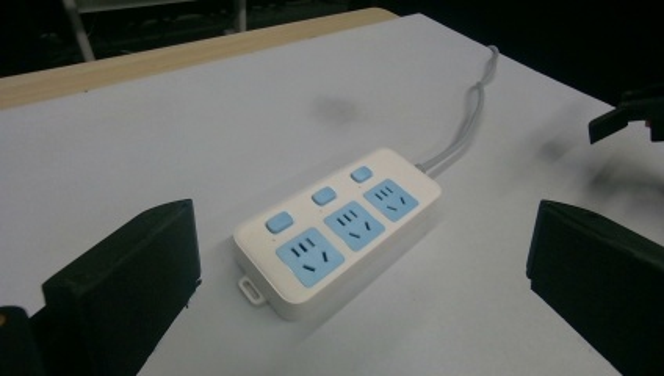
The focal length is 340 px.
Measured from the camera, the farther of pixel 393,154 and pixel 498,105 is pixel 498,105.
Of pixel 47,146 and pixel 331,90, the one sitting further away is pixel 331,90.
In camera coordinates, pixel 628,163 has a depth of 416 mm.
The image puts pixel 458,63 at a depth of 529 mm.
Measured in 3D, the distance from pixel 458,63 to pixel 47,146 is 526 mm.
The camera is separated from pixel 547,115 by 464 mm.
